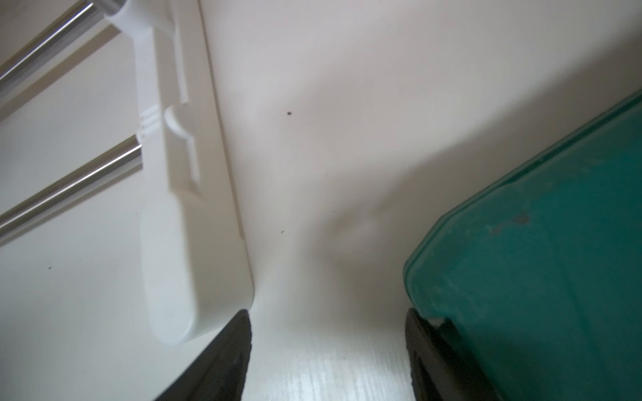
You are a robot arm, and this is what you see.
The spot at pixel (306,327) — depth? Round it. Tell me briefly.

The spot at pixel (306,327) sits 13 centimetres from the camera.

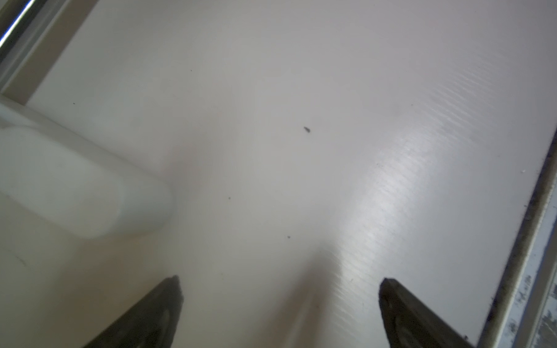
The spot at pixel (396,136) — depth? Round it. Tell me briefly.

The spot at pixel (396,136) sits 14 centimetres from the camera.

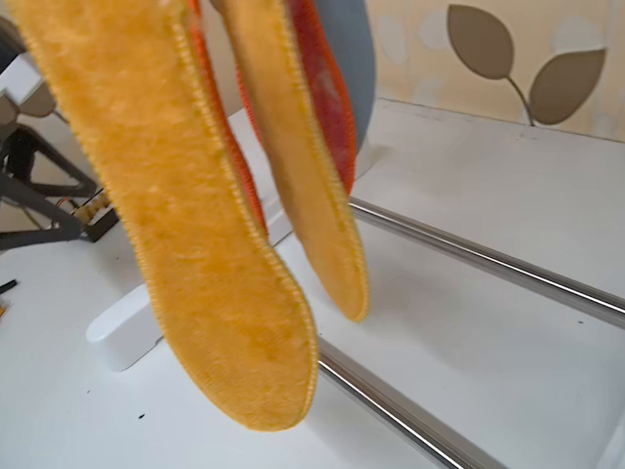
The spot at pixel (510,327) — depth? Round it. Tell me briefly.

The spot at pixel (510,327) sits 33 centimetres from the camera.

